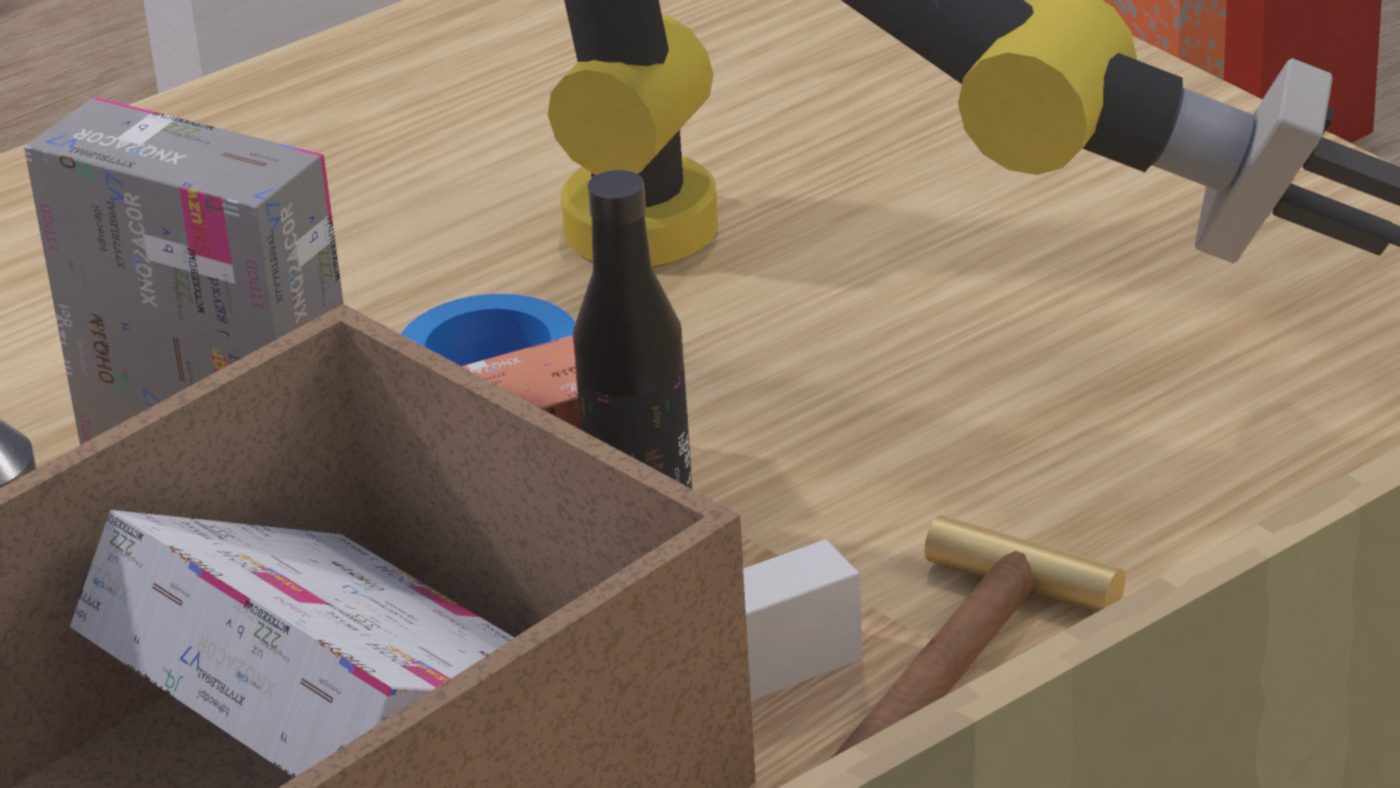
measured depth of the surface at (1252, 179):
1.92 meters
depth order the surface at (278, 677) vs the box at (173, 251) - farther:
The box at (173, 251)
the surface at (251, 745) depth value:
1.65 meters
